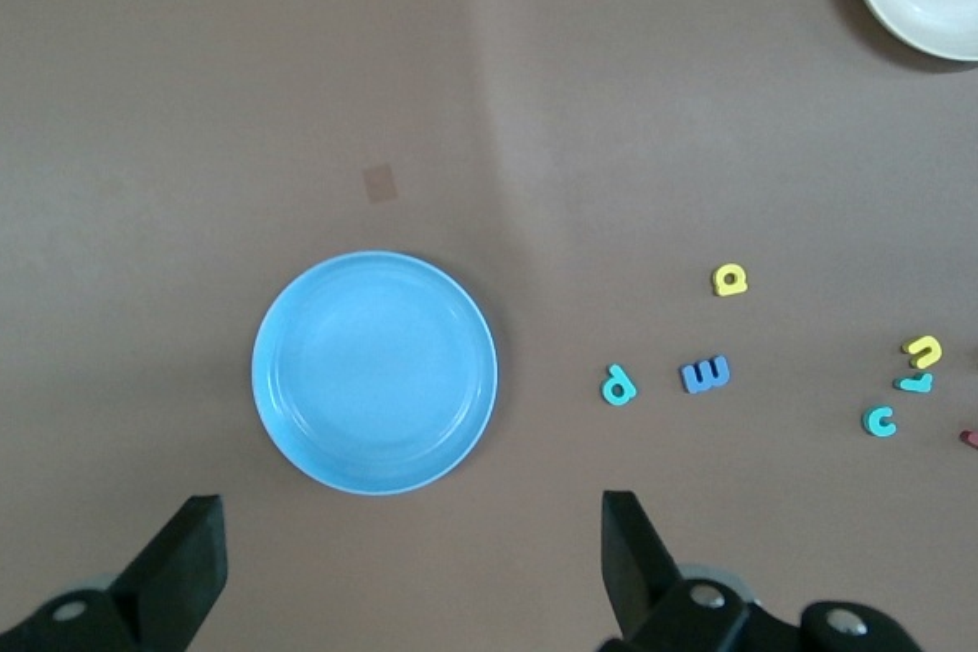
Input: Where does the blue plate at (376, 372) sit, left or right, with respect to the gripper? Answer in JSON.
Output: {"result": "left"}
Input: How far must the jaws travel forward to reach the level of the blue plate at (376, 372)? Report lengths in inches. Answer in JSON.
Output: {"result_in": 14}
